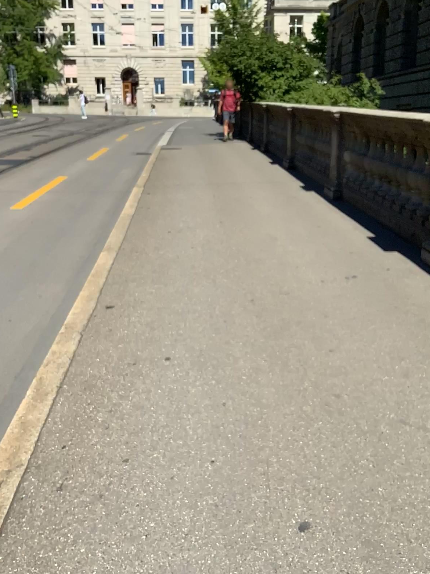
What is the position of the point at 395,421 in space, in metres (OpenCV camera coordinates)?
(0.75, 0.55, 2.44)

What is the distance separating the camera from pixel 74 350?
321 centimetres

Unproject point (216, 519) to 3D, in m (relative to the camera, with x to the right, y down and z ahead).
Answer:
(0.00, 0.76, 1.95)

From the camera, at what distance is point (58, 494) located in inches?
81.9

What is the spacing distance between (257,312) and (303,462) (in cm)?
154

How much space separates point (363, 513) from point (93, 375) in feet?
4.93

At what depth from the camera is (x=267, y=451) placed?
7.53 feet

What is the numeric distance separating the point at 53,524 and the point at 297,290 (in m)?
2.49

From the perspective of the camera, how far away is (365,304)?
12.3ft

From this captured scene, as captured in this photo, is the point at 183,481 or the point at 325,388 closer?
the point at 183,481

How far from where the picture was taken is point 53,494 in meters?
2.08

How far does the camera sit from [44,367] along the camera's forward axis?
300 cm

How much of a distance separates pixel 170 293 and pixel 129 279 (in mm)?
447

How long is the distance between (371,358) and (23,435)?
1.71 m

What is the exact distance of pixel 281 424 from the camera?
8.11ft

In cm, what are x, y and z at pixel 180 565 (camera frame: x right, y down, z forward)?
(-10, 82, 176)

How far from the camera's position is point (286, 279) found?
426 centimetres

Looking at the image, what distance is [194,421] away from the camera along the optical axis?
8.24 feet

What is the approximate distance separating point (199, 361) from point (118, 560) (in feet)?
4.43
